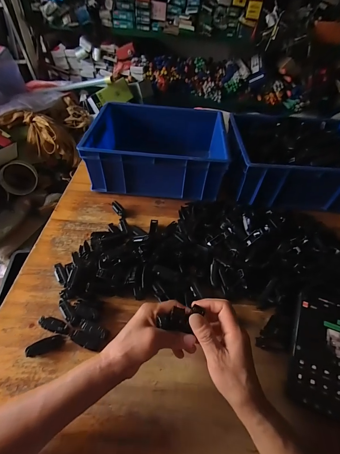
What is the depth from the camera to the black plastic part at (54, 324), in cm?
36.7
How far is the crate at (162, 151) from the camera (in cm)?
62.6
